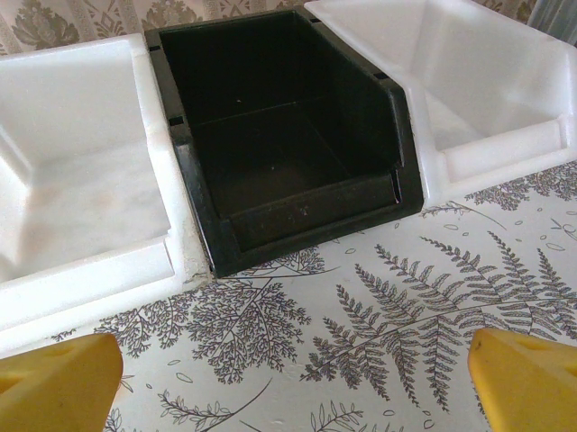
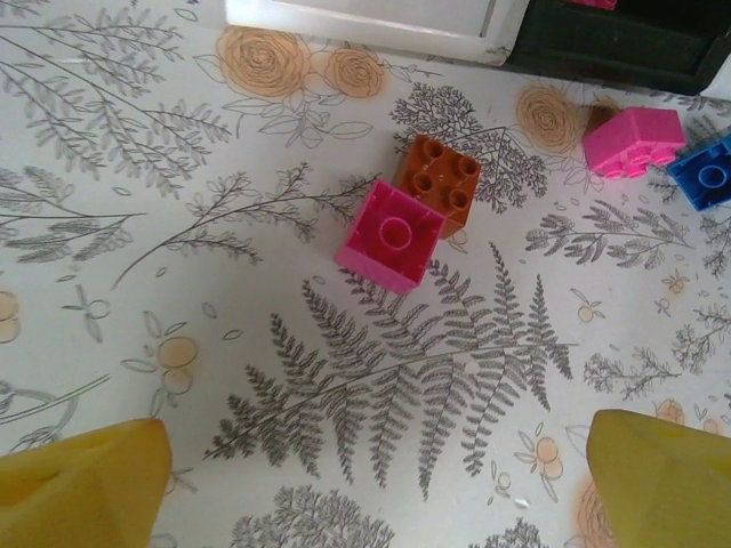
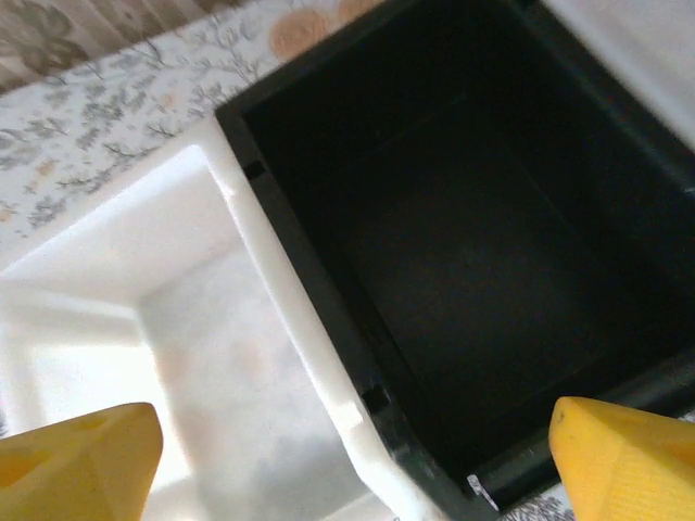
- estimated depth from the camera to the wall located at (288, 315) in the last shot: 13.7 centimetres.
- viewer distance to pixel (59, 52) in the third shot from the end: 22.6 centimetres.
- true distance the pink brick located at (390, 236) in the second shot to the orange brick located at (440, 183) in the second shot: 3.4 centimetres.
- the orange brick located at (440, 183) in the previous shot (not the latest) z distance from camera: 18.3 centimetres.
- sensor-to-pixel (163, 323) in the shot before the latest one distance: 15.8 centimetres.
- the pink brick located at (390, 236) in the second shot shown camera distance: 16.9 centimetres.
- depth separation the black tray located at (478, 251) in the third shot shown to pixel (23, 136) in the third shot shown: 9.6 centimetres.
